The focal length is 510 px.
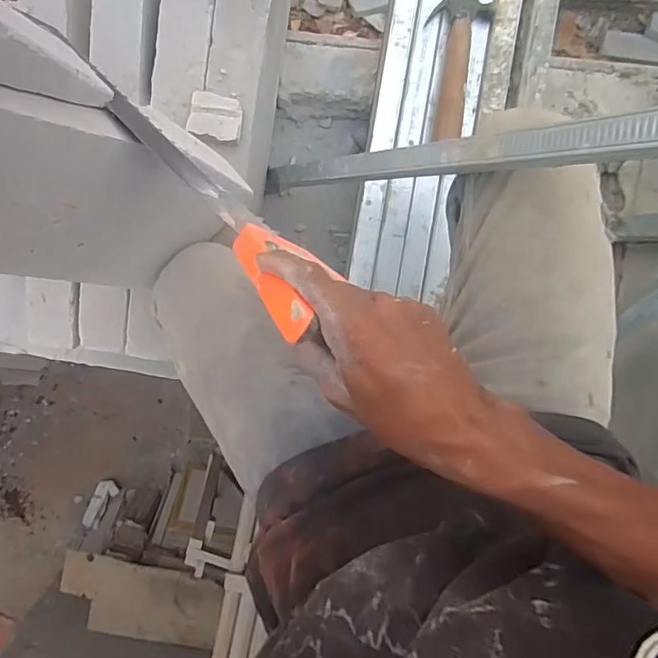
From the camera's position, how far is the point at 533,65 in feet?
2.553

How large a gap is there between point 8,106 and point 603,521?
431mm

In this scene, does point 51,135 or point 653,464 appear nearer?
point 51,135

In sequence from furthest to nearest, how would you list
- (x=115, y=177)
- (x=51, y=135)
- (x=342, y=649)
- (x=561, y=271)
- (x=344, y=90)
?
(x=344, y=90), (x=561, y=271), (x=115, y=177), (x=51, y=135), (x=342, y=649)

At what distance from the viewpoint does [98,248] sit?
510 millimetres

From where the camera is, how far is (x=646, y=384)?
77.3cm

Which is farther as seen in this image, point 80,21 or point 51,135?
point 80,21

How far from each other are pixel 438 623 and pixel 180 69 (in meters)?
0.668

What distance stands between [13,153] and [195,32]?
0.407 metres

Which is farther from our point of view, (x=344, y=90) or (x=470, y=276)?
(x=344, y=90)

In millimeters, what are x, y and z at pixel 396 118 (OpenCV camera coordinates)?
(103, -330, 784)

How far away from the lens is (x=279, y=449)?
52.5cm

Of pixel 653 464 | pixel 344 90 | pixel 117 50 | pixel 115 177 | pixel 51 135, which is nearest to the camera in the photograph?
pixel 51 135

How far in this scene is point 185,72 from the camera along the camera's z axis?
650 mm

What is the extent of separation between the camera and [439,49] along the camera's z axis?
2.537ft

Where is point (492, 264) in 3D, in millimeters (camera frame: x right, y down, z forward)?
(156, -66, 523)

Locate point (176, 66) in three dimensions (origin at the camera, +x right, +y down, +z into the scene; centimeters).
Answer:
(-20.9, -36.3, 64.8)

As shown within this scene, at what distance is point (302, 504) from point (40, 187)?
36.7 centimetres

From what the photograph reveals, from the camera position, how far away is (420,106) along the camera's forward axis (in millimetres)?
782

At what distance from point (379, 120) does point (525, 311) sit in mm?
425

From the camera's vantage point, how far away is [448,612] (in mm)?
313

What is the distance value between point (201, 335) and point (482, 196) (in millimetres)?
334

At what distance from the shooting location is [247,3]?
24.76 inches
